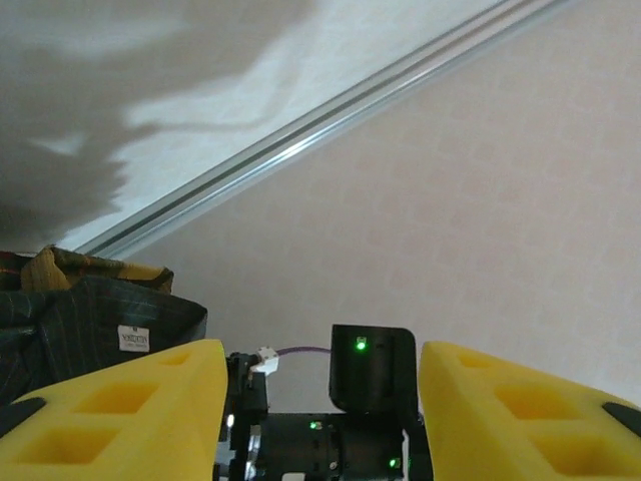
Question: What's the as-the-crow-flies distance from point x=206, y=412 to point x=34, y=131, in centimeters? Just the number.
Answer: 33.1

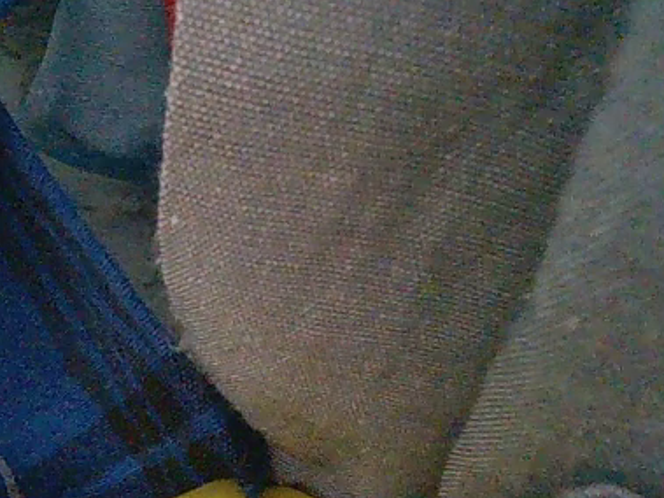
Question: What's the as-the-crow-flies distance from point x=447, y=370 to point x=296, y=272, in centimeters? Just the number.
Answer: 1.8

